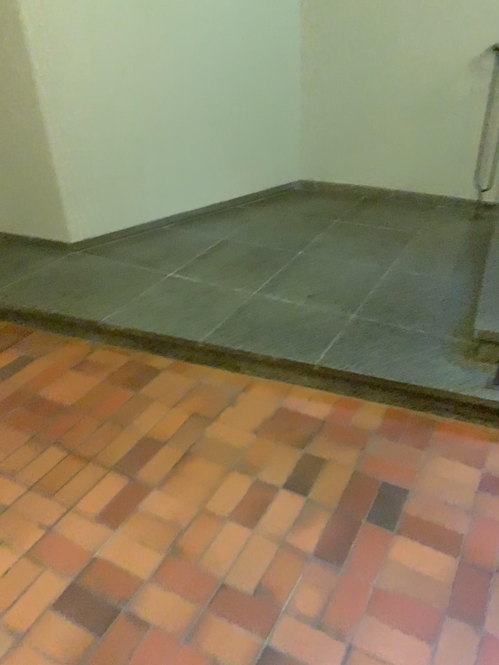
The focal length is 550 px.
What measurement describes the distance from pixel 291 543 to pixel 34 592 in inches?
31.3

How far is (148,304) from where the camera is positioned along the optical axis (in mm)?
2840

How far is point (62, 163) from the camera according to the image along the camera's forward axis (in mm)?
3209

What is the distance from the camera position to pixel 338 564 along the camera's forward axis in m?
1.70

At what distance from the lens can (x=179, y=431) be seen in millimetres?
2254

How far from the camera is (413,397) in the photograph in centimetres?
227

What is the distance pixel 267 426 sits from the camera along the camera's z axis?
2.25 meters

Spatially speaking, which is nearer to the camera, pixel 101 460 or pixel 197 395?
pixel 101 460

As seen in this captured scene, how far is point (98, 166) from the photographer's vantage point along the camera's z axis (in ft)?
11.0

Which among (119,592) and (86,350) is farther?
(86,350)

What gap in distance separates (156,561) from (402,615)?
0.75 meters

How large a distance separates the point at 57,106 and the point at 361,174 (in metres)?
2.19

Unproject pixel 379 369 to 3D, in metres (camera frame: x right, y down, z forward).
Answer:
(0.55, 0.18, 2.31)

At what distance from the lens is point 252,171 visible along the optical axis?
4.12 meters

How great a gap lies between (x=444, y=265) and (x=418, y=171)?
1107 millimetres

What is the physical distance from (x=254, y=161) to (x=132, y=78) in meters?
1.13

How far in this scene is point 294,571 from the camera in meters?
1.68

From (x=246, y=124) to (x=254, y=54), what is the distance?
0.45m

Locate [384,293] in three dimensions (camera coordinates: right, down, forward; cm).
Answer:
(70, -16, 285)

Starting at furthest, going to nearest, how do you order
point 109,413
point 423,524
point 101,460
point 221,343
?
point 221,343
point 109,413
point 101,460
point 423,524

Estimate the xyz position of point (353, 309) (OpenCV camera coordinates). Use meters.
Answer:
(0.52, -0.08, 2.72)

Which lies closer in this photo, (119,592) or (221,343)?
(119,592)

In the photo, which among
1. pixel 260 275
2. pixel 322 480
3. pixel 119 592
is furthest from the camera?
pixel 260 275
